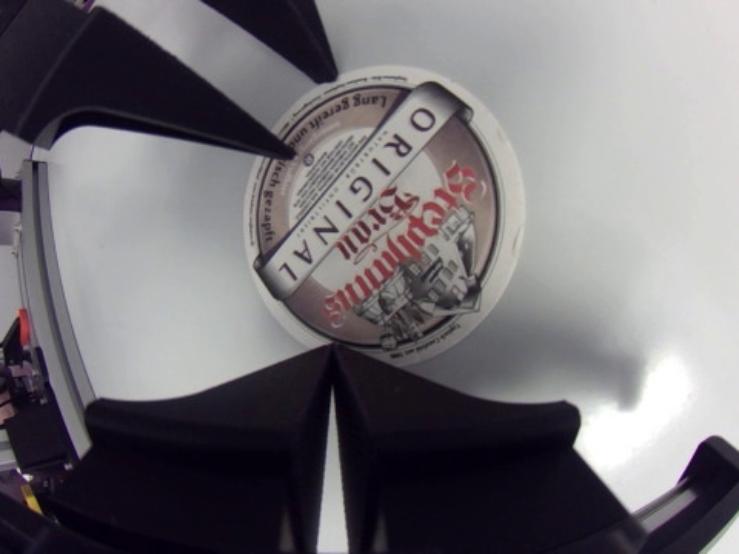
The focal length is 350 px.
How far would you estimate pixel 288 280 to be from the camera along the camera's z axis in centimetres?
12.2

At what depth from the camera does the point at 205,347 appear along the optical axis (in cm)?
14.3

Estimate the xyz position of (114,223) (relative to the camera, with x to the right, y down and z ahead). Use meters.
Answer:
(-0.162, -0.032, 0.179)

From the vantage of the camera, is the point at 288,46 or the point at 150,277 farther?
the point at 150,277

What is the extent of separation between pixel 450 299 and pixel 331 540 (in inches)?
4.64

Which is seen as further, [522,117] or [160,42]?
[160,42]

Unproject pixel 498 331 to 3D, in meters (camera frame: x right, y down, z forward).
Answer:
(0.037, 0.016, 0.094)

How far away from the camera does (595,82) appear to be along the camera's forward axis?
76 millimetres

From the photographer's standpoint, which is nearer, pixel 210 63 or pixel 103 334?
pixel 210 63

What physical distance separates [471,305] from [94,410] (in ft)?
0.308

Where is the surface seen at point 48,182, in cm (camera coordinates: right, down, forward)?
(-37.5, -10.7, 27.0)

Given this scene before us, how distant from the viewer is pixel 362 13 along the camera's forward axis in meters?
0.105

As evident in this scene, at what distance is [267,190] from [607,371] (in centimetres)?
12.9

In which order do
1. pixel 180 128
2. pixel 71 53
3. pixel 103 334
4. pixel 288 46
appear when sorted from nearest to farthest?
pixel 71 53 → pixel 180 128 → pixel 288 46 → pixel 103 334

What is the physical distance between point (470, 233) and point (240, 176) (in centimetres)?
9.1

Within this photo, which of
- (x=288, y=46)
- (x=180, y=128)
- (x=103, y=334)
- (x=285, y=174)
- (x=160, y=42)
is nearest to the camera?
(x=180, y=128)

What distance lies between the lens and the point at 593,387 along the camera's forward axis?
0.082 meters

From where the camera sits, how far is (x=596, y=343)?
3.24 inches

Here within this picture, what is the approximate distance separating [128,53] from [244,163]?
8.0 cm

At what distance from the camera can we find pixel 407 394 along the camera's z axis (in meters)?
0.075

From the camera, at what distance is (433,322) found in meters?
0.102

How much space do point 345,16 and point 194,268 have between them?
0.412 feet

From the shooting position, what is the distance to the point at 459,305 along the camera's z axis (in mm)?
98
